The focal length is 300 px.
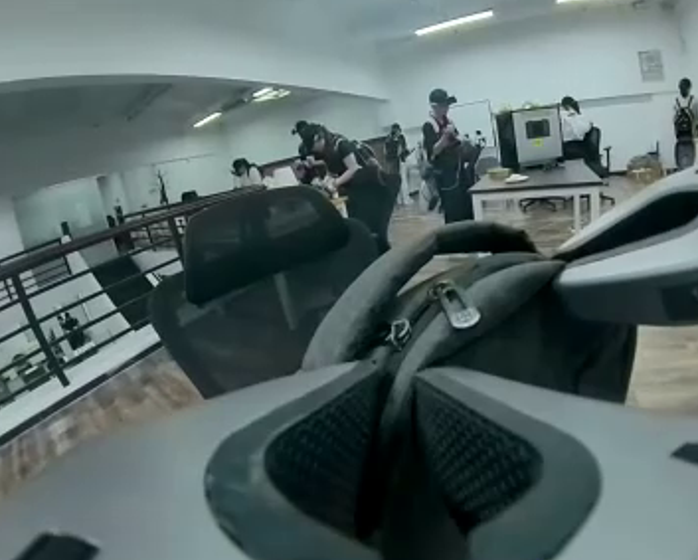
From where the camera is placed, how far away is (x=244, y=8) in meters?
2.41

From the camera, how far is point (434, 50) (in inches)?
166.56

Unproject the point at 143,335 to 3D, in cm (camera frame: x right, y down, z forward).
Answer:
(-171.1, 51.8, 234.8)

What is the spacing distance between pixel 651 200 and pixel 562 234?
326.0 centimetres

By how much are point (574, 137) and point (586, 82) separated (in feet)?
8.02

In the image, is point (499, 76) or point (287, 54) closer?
point (287, 54)

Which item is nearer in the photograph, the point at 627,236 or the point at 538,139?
the point at 627,236

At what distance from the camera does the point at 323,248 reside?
2.179 feet

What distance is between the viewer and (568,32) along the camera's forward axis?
10.043 ft

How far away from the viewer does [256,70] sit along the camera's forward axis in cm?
276.9

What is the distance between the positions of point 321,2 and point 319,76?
3.619 feet

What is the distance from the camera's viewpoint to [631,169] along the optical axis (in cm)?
358.1

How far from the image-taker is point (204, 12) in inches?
82.38

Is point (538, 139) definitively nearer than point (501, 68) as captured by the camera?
Yes

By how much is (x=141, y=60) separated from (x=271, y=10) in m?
1.89

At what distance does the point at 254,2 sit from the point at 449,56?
3544 mm

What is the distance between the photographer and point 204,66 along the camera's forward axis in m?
2.28

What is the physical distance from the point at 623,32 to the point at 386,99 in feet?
15.13

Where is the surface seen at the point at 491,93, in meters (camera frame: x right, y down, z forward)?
(2.487, -3.225, 4.190)

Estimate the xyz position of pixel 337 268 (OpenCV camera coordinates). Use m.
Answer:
(-0.028, -0.027, 0.708)

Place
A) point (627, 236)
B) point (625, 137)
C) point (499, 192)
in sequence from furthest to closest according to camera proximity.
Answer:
1. point (625, 137)
2. point (499, 192)
3. point (627, 236)

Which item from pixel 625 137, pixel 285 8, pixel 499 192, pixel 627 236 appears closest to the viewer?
pixel 627 236

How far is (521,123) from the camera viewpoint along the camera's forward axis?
5.817 feet
